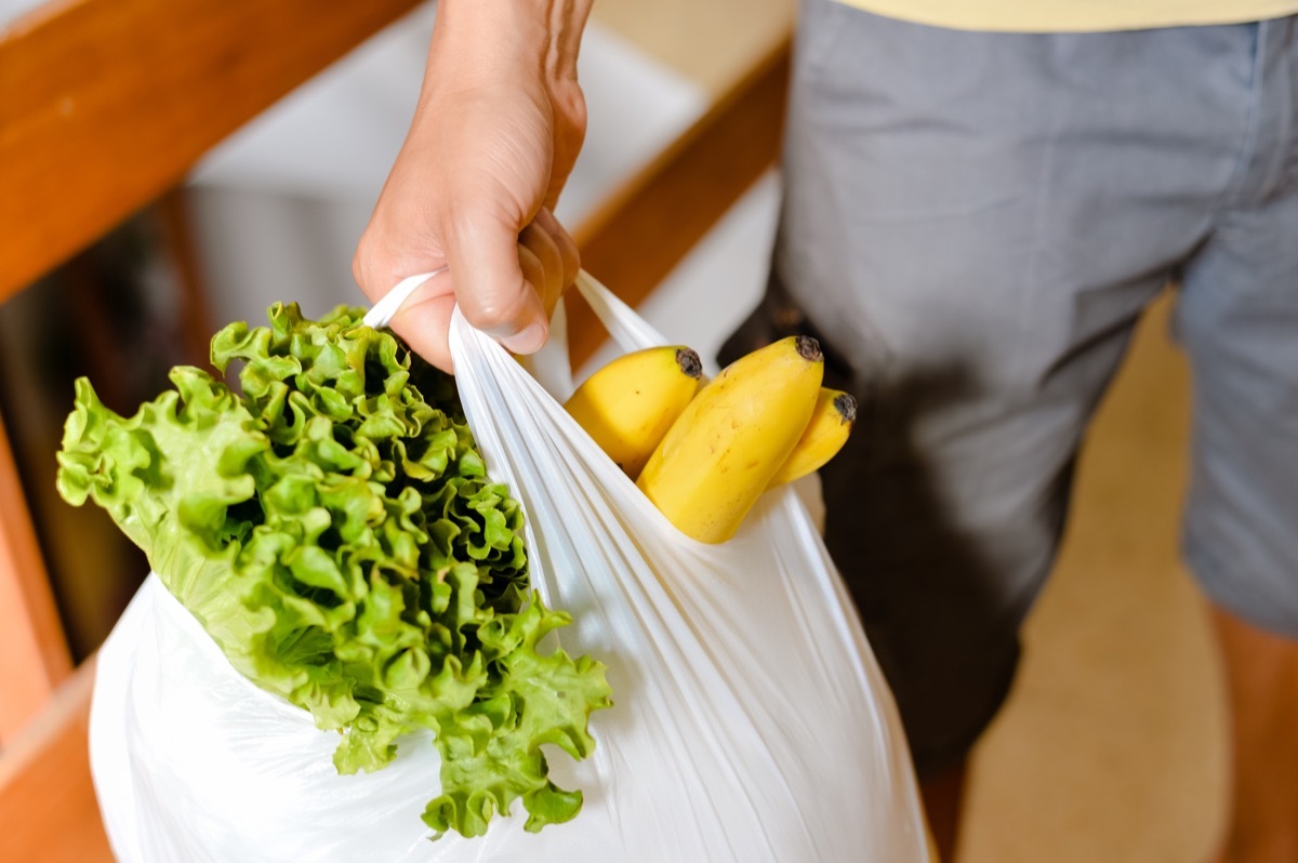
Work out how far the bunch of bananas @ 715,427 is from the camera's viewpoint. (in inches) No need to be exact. 28 in
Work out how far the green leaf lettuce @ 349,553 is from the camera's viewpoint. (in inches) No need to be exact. 25 in
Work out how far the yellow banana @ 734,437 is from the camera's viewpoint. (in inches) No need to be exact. 27 in
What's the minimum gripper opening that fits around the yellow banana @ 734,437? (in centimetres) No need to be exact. 4 cm
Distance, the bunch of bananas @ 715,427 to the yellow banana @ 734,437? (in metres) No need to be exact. 0.01 m
